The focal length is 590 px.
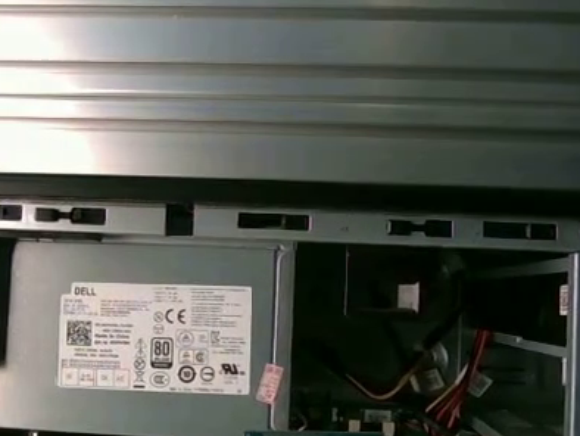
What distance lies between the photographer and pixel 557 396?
1.171 ft

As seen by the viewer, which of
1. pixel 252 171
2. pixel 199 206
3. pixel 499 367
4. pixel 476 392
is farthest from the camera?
pixel 252 171

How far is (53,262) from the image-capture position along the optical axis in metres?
0.23

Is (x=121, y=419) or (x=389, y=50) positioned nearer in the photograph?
(x=121, y=419)

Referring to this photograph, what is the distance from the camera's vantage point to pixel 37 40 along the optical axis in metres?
0.41

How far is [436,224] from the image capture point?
0.22 m

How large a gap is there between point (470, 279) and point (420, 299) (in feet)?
0.49

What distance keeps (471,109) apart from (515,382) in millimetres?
179

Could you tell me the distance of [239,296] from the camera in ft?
0.75

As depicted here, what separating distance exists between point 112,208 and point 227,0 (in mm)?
240

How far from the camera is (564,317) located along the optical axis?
0.23 m

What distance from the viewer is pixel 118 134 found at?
404mm

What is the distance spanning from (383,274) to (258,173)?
18.4cm

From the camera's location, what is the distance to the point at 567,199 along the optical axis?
0.719 feet

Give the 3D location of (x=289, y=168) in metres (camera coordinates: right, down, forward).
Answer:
(-0.001, -0.032, 0.397)

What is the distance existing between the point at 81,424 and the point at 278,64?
0.891 feet

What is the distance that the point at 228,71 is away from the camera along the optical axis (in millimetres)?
407

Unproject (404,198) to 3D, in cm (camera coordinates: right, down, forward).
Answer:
(4.2, -0.7, 22.1)

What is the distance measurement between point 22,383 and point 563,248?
0.22m

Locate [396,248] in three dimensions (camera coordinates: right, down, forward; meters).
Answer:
(0.041, 0.012, 0.228)

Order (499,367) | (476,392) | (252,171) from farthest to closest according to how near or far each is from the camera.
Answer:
(252,171)
(499,367)
(476,392)

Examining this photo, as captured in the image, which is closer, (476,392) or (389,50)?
(476,392)

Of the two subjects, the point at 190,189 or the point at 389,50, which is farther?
the point at 389,50
